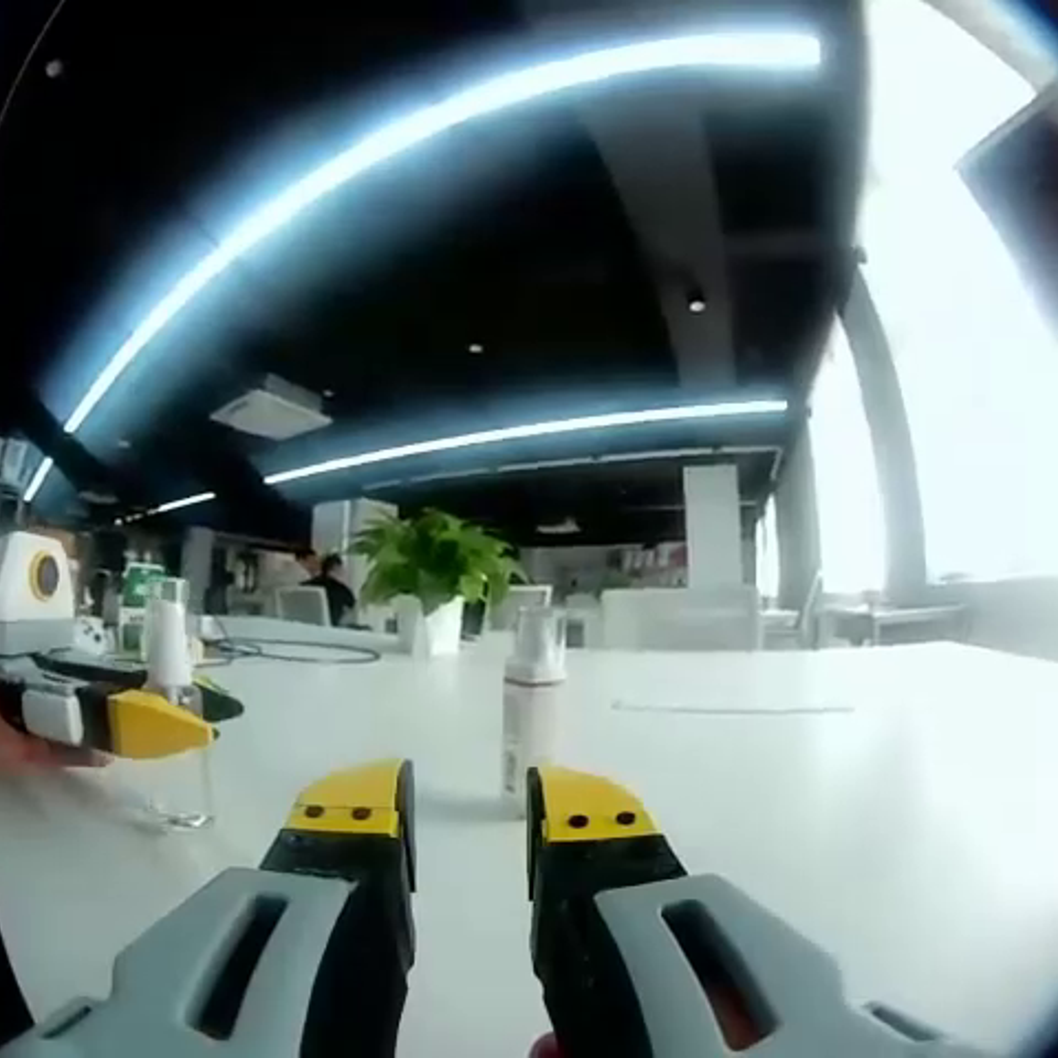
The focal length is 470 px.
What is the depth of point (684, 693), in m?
0.568
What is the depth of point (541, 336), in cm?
299.9
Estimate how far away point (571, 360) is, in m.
3.245
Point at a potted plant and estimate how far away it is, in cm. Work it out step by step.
Location: (435, 563)
Edge pixels: (376, 520), (463, 602)
Size in pixels = √((463 - 376)² + (602 - 520)²) = 120 px
Physical size ≈ 25.2 cm
Depth = focal length · physical size / size in pixels = 470 · 25.2 / 120 = 98.7 cm
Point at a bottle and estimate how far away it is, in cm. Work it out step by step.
Location: (534, 688)
Edge pixels: (502, 709), (557, 713)
Size in pixels = √((557 - 502)² + (713 - 709)²) = 55 px
Physical size ≈ 3.1 cm
Depth = focal length · physical size / size in pixels = 470 · 3.1 / 55 = 26.5 cm
